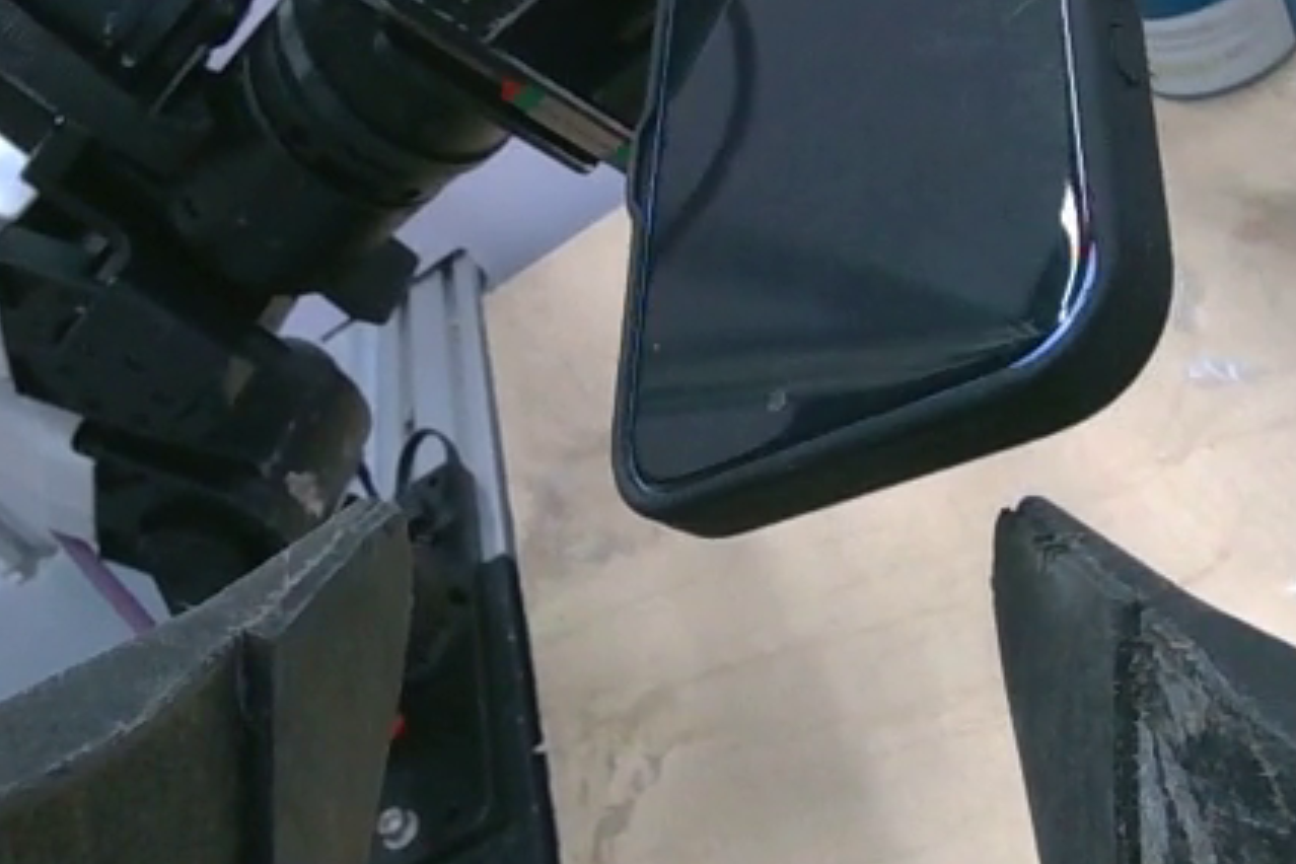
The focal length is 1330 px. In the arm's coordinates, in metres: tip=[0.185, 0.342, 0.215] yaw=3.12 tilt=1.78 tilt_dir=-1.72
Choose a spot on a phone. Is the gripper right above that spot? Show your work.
Phone: at (902, 254)
Spot straight below the gripper: (700, 524)
Error right in the image ≈ 0.034 m
Error up in the image ≈ 0.011 m
Image right, in the arm's axes = (cos(yaw), sin(yaw)) = (cos(3.12), sin(3.12)) = (-1.000, 0.022)
Image up, in the arm's axes = (-sin(yaw), cos(yaw)) = (-0.022, -1.000)
Move = error right × image right + error up × image up = 0.034 × (-1.000, 0.022) + 0.011 × (-0.022, -1.000) = (-0.034, -0.010) m
Target = tip + move = (0.185, 0.342) + (-0.034, -0.010) = (0.151, 0.332) m
Length of the move = √((-0.034)² + (-0.010)²) = 0.035 m
Lined up (within 0.02 m)? 0.035 ≥ 0.02, so no
